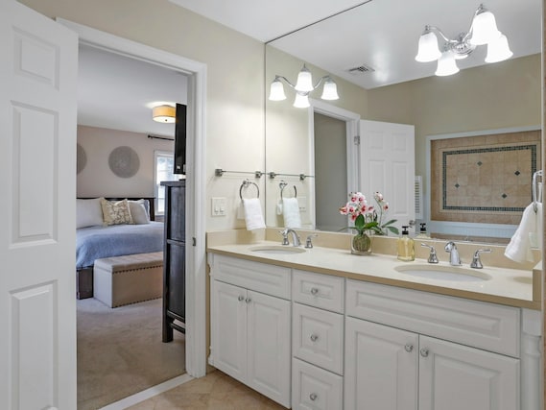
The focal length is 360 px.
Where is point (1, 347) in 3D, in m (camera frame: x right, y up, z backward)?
(-1.08, -0.56, -1.45)

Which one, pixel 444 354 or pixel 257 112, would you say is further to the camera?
pixel 257 112

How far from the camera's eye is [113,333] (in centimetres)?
306

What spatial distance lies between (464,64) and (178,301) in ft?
7.89

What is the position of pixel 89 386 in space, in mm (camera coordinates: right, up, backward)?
(-1117, -1108, -2209)

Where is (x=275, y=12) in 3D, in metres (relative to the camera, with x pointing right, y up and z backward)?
(0.02, 1.23, -2.27)

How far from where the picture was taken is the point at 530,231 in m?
1.42

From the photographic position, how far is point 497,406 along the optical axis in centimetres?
117

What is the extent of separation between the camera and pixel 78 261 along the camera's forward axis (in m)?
4.09

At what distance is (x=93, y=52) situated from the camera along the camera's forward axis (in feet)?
9.84

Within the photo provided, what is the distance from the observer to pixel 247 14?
2.31 m

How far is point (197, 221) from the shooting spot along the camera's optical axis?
229 cm

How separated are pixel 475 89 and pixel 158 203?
6.41 m

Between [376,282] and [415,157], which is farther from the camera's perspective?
[415,157]

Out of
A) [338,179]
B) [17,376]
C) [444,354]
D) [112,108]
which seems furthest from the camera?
[112,108]

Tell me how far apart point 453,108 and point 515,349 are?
1.18 m

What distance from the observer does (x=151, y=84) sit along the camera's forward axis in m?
3.89

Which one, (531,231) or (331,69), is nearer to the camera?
(531,231)

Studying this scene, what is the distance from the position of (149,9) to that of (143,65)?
1345 millimetres

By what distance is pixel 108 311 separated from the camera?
3.66 metres

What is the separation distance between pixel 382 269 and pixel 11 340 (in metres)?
1.58

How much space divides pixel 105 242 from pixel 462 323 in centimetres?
398

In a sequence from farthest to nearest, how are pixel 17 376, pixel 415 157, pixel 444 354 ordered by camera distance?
pixel 415 157 → pixel 17 376 → pixel 444 354
